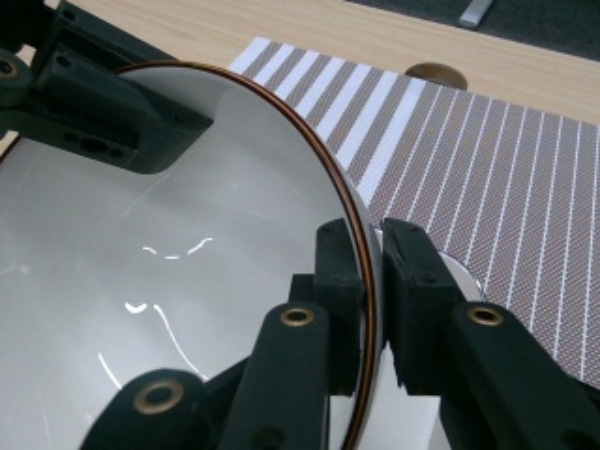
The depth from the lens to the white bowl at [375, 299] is 7.3 centimeters.
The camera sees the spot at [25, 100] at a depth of 9.1 centimeters.
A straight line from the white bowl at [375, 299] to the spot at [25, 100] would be 8.4 centimeters long.
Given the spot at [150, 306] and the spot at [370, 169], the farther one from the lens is the spot at [370, 169].
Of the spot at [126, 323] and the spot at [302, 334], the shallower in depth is the spot at [302, 334].
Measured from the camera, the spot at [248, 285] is 13.5 centimeters away.
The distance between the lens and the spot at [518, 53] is 32.8 centimeters.
